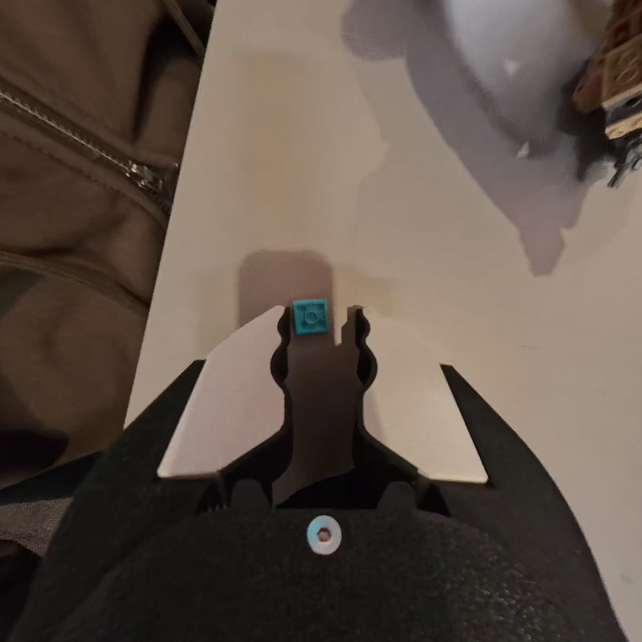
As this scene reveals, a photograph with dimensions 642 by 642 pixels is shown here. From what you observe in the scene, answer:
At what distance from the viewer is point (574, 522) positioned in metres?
0.054

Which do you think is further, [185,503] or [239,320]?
[239,320]

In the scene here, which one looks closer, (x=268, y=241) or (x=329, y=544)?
(x=329, y=544)

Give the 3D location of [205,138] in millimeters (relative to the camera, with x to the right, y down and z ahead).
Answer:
(-60, -94, 158)

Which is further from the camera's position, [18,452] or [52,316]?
[18,452]

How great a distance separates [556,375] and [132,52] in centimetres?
25.5

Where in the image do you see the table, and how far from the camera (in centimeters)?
(277,149), 15.7 centimeters

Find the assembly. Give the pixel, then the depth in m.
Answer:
(627, 73), 0.127 m

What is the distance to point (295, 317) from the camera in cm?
14.4

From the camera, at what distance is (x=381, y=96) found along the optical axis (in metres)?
0.159

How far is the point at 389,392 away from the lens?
0.083 m

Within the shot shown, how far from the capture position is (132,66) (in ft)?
0.468

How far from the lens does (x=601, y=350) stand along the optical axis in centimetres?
14.6

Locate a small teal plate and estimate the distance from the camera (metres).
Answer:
[311, 316], 0.144 metres

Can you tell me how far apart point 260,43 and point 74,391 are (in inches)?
8.57

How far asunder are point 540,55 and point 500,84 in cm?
2.6

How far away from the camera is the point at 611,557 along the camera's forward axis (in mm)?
137

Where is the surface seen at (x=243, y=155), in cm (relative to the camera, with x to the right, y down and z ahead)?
(-4.0, -8.5, 15.7)

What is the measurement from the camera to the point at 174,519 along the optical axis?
0.054 meters

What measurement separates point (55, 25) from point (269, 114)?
0.086 meters
